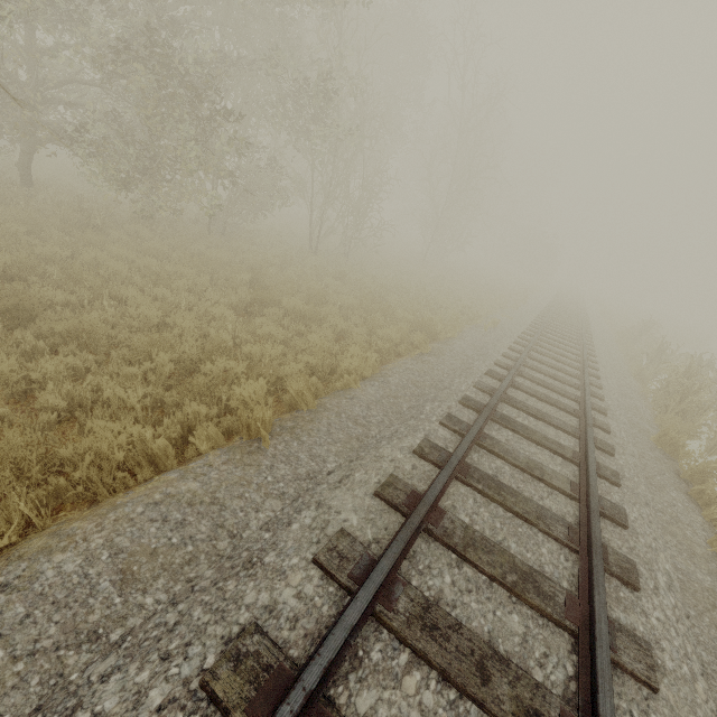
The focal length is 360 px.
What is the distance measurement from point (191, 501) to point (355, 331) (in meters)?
6.34

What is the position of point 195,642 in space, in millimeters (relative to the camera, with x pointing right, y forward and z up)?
(-965, 2123, -1682)

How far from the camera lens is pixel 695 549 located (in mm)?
4594

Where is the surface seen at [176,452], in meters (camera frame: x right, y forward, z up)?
(-2.15, 4.24, -1.11)

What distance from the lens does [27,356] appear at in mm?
4922

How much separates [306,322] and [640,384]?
12.1 meters

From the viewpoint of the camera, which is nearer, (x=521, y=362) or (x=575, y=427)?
(x=575, y=427)

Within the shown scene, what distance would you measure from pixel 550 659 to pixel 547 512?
65.3 inches

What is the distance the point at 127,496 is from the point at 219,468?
776 millimetres

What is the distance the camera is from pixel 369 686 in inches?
85.4

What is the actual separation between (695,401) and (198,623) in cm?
1203

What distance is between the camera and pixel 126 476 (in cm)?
350

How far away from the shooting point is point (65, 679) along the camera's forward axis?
1.94 metres

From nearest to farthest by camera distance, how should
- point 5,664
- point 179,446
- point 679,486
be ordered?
point 5,664 → point 179,446 → point 679,486

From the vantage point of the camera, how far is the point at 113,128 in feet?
36.5

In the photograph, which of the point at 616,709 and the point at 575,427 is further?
the point at 575,427

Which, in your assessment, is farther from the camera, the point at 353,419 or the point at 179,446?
the point at 353,419

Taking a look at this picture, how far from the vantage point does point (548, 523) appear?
3.89 meters

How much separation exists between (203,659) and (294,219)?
98.4 ft

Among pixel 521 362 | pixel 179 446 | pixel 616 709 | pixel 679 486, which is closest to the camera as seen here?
pixel 616 709

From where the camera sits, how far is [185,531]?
2.87 metres

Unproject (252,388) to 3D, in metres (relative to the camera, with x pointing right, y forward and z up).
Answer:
(-1.39, 4.70, -0.39)
